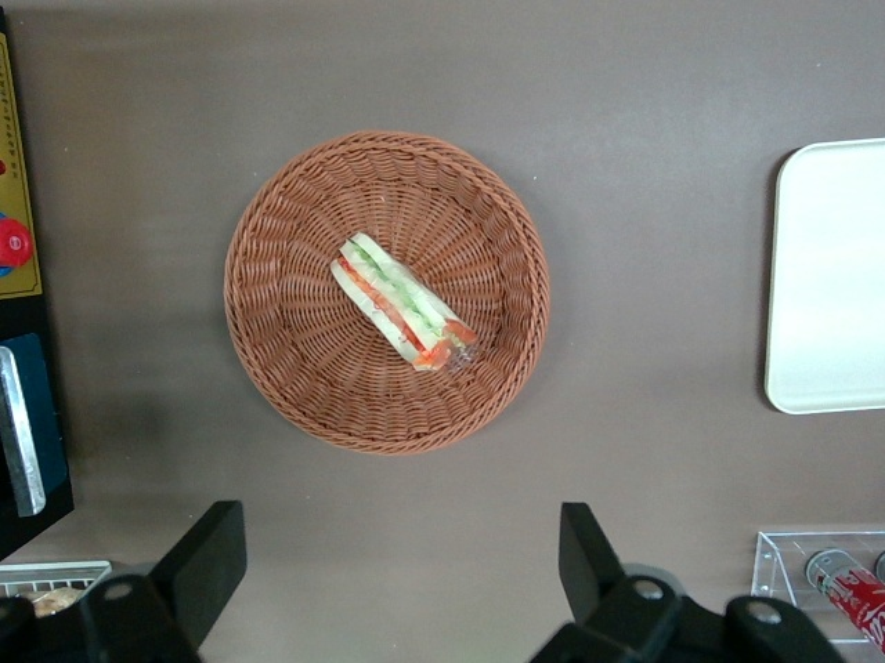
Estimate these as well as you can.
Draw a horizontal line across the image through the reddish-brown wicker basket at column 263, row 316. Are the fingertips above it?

no

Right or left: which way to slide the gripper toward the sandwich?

left

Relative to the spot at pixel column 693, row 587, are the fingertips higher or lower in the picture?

higher

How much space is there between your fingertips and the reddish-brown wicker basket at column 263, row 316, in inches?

15.5

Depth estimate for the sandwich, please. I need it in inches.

17.1

